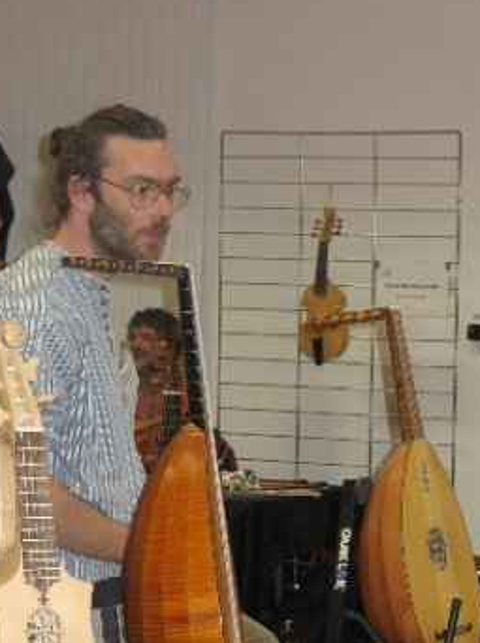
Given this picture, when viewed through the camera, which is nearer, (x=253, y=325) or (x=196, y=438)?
(x=196, y=438)

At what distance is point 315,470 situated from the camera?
23.1 feet

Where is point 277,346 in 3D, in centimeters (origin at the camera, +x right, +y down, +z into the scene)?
(16, 10, 715)

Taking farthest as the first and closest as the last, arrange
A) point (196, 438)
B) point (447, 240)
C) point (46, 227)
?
point (447, 240) → point (46, 227) → point (196, 438)

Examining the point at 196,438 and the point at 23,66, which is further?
the point at 23,66

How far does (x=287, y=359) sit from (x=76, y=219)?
15.1 ft

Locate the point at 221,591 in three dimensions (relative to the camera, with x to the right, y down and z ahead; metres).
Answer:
(-0.02, 0.34, 2.14)

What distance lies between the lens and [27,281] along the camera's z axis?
2.35 m

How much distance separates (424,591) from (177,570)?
1222 mm

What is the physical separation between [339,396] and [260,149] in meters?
1.11

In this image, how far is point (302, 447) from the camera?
7083mm

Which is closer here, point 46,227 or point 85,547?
point 85,547

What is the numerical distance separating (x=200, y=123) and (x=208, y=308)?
2.58 feet

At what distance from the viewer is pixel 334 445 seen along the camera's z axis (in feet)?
23.0

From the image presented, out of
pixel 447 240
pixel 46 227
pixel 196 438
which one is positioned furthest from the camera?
pixel 447 240

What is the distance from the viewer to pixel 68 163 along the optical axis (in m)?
2.57

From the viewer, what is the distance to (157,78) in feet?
23.9

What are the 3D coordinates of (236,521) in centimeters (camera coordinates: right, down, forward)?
(-1, 65, 542)

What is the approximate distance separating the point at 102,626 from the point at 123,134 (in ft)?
2.47

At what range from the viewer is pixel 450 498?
11.4 feet

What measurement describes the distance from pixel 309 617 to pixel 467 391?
61.2 inches

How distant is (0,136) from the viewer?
754cm

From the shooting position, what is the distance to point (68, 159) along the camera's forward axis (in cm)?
258
